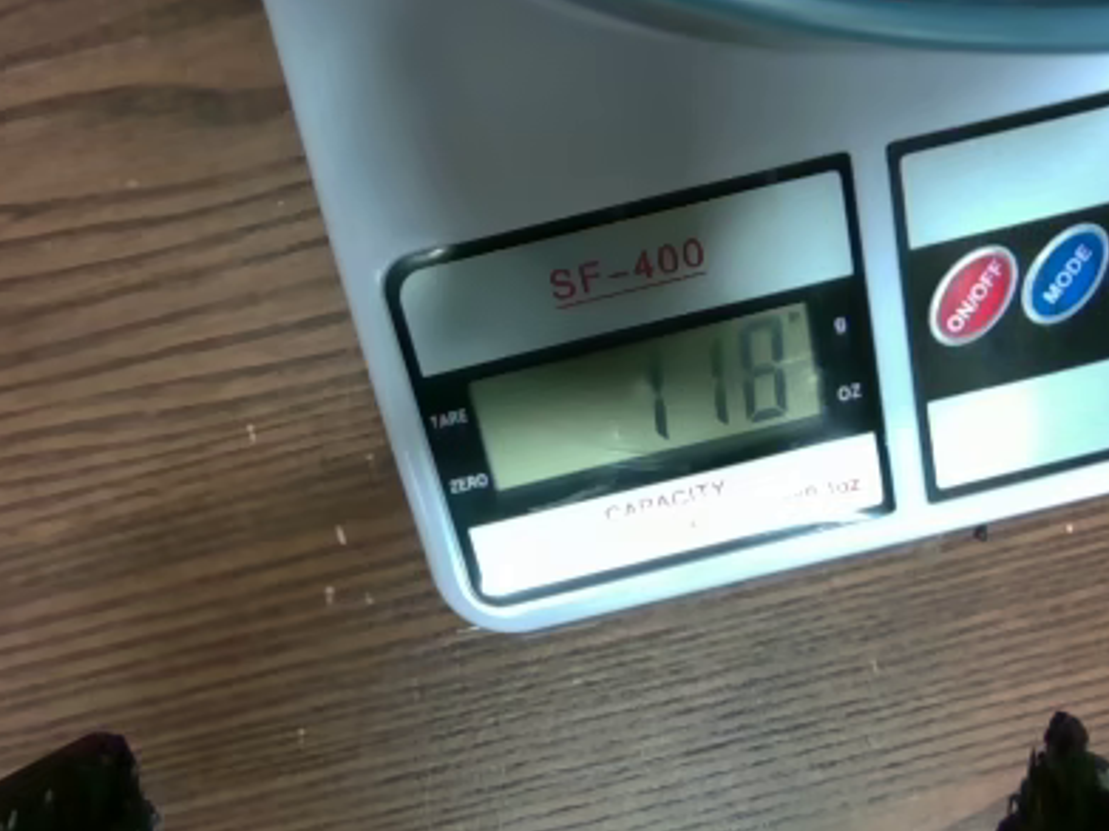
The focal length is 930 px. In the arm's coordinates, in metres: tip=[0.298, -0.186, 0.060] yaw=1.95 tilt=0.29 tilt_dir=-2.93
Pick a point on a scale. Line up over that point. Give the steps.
Scale: pixel (812, 304)
Where the gripper would land: (575, 618)
Gap right in the image ≈ 0.035 m
Gap up in the image ≈ 0.050 m
Image right, in the arm's axes = (cos(yaw), sin(yaw)) = (cos(1.95), sin(1.95)) = (-0.370, 0.929)
Image up, in the arm's axes = (-sin(yaw), cos(yaw)) = (-0.929, -0.370)
Move = gap right × image right + gap up × image up = 0.035 × (-0.370, 0.929) + 0.050 × (-0.929, -0.370) = (-0.059, 0.014) m
Target = tip + move = (0.298, -0.186) + (-0.059, 0.014) = (0.239, -0.172) m
Distance to move = √((-0.059)² + 0.014²) = 0.061 m
Lined up to begin with (within 0.02 m)? 0.061 ≥ 0.02, so no
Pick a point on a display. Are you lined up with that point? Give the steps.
Display: pixel (713, 381)
Where the gripper would land: (575, 618)
Gap right in the image ≈ 0.021 m
Gap up in the image ≈ 0.038 m
Image right, in the arm's axes = (cos(yaw), sin(yaw)) = (cos(1.95), sin(1.95)) = (-0.370, 0.929)
Image up, in the arm's axes = (-sin(yaw), cos(yaw)) = (-0.929, -0.370)
Move = gap right × image right + gap up × image up = 0.021 × (-0.370, 0.929) + 0.038 × (-0.929, -0.370) = (-0.043, 0.005) m
Target = tip + move = (0.298, -0.186) + (-0.043, 0.005) = (0.255, -0.181) m
Distance to move = √((-0.043)² + 0.005²) = 0.043 m
Lined up (within 0.02 m)? 0.043 ≥ 0.02, so no
